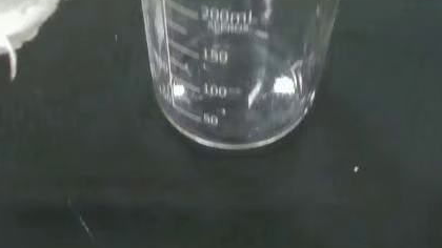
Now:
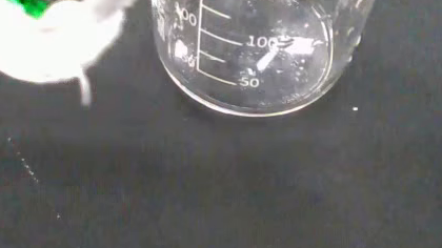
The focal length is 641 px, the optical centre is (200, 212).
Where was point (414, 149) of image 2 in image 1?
[407, 200]
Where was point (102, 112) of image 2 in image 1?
[143, 175]
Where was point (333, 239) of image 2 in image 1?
out of view
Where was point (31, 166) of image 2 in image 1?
[86, 222]
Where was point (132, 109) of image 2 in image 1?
[167, 172]
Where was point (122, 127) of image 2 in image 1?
[160, 187]
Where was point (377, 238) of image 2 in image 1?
out of view
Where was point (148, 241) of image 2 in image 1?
out of view
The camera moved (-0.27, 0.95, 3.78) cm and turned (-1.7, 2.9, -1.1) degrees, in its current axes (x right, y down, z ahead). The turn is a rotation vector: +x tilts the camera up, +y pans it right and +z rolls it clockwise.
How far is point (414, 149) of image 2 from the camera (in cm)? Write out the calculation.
Match in image 1: (407, 200)
Lens distortion: small
Corrected for the turn = (407, 200) rotated by (1.7, -2.9, 1.1) degrees = (372, 185)
Shift in x = 372 − 414 = -42 px
Pixels from centre = 372 − 200 = 172 px
Depth = (focal length × move right − pixels from centre × move ahead) ÷ shift = (641 × (-0.27) − 172 × 3.78) ÷ (-42) = (-173.07 − 650.16) ÷ (-42) = -823.23 ÷ (-42) = 19.6 cm
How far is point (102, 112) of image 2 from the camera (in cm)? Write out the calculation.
Match in image 1: (143, 175)
Lens distortion: small
Corrected for the turn = (143, 175) rotated by (1.7, -2.9, 1.1) degrees = (111, 154)
Shift in y = 154 − 112 = 42 px
Pixels from centre = 154 − 212 = -58 px
Depth = (focal length × move down − pixels from centre × move ahead) ÷ shift = (641 × 0.95 − (-58) × 3.78) ÷ 42 = (608.95 − (-219.24)) ÷ 42 = 828.19 ÷ 42 = 19.7 cm
